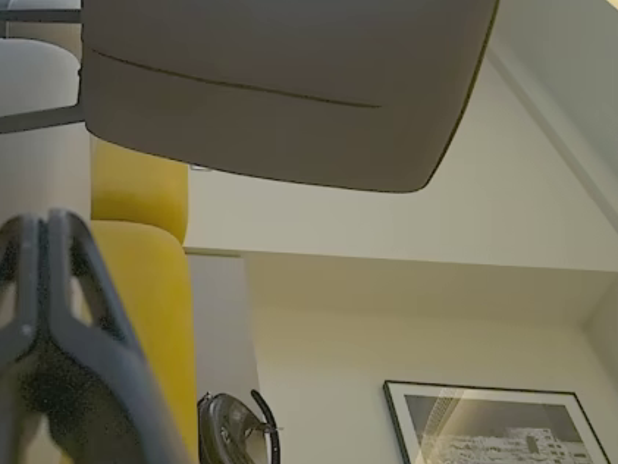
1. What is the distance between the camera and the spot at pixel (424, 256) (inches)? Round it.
117 inches
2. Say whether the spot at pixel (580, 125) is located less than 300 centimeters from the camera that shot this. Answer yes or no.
no
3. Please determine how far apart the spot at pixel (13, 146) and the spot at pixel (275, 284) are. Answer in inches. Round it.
66 inches
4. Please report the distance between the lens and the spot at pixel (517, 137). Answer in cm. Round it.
369 centimeters
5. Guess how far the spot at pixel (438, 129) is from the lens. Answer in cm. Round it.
109 centimeters
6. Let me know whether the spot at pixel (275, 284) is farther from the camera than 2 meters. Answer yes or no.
yes
